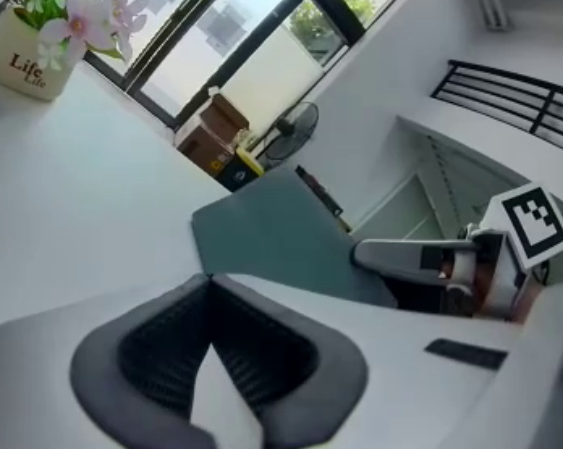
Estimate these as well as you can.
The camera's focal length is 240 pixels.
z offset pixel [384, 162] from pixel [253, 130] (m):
0.76
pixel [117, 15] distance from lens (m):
0.14
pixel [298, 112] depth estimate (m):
2.91
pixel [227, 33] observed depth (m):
2.20
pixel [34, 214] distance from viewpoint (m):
0.13
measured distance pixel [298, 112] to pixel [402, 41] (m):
1.77
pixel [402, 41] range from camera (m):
2.69
